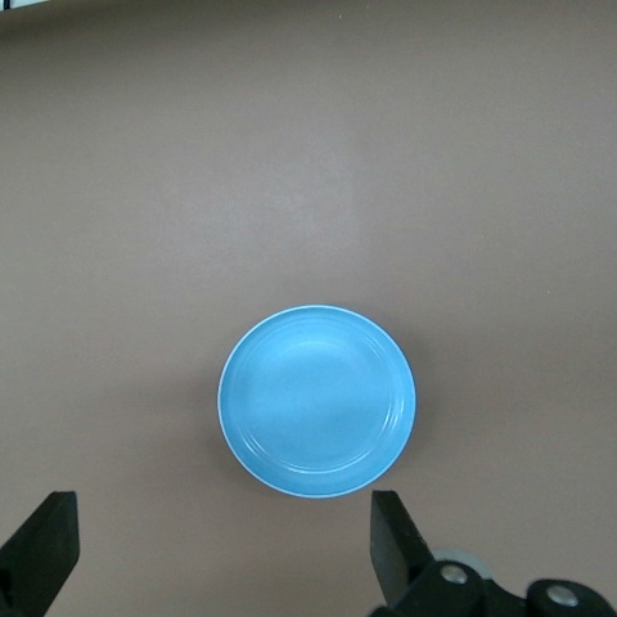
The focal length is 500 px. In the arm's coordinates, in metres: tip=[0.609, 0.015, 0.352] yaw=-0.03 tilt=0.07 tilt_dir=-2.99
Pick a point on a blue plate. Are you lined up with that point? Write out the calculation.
Blue plate: at (318, 392)
Where the gripper would land: (270, 340)
Error right in the picture ~ 0.049 m
Error up in the picture ~ -0.056 m
Picture right, in the arm's axes = (cos(yaw), sin(yaw)) = (cos(-0.03), sin(-0.03)) = (1.000, -0.030)
Picture up, in the arm's axes = (-sin(yaw), cos(yaw)) = (0.030, 1.000)
Move = error right * picture right + error up * picture up = 0.049 * (1.000, -0.030) + (-0.056) * (0.030, 1.000) = (0.047, -0.057) m
New position = tip + move = (0.609, 0.015) + (0.047, -0.057) = (0.656, -0.042) m
Length of the move = sqrt(0.047**2 + (-0.057)**2) = 0.074 m
Lined up (within 0.02 m)? 0.074 >= 0.02, so no
